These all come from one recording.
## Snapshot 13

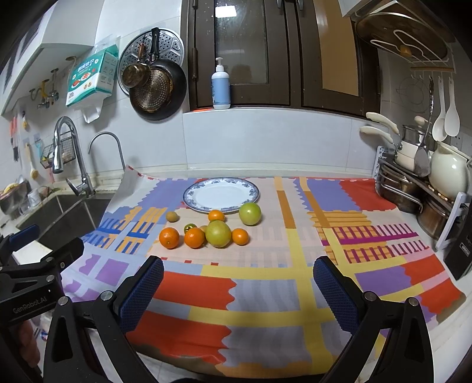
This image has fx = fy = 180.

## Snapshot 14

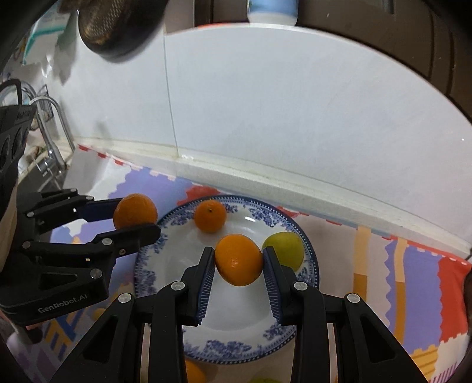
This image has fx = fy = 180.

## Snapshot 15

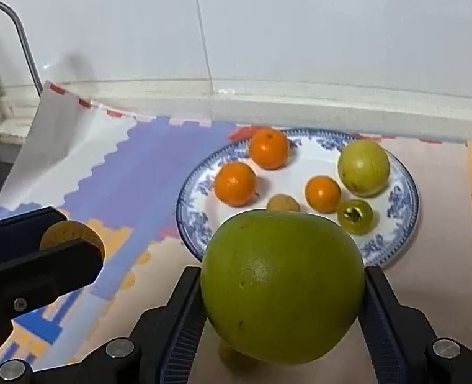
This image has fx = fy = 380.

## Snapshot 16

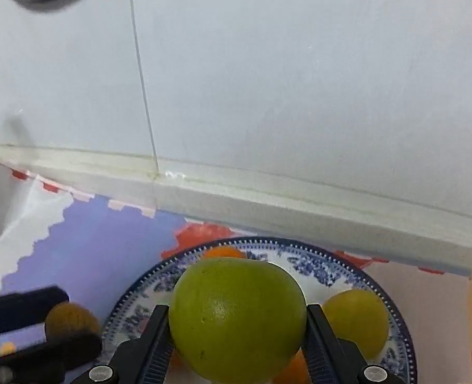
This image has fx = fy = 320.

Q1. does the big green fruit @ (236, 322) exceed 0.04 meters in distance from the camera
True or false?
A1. True.

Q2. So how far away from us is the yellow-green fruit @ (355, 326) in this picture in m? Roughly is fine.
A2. 0.17 meters or so.

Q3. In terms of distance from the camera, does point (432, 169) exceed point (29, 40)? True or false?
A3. False.

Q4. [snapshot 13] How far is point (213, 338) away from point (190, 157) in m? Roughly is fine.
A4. It comes to 0.57 meters.

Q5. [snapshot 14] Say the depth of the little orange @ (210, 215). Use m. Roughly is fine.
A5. About 0.22 meters from the camera.

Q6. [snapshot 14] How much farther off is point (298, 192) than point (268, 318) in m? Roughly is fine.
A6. It's 0.08 meters farther away.

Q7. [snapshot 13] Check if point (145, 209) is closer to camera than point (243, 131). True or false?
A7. True.

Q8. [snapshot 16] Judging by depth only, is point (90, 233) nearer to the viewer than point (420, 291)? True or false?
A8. False.

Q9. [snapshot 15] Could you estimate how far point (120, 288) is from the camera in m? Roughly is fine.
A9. Depth: 0.30 meters.

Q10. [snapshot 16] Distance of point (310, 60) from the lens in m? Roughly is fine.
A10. It's 0.20 meters away.

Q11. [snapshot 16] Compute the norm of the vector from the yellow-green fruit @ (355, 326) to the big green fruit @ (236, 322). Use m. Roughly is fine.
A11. I get 0.11 meters.

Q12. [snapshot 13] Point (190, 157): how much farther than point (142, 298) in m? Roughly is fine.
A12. 0.55 meters behind.

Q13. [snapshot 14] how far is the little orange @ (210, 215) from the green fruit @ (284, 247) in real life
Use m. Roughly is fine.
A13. Around 0.10 meters, point to point.

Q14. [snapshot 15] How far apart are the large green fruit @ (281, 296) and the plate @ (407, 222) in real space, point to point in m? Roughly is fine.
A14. The distance is about 0.24 meters.

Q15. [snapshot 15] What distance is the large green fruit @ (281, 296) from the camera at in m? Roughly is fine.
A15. I'd say 0.09 meters.

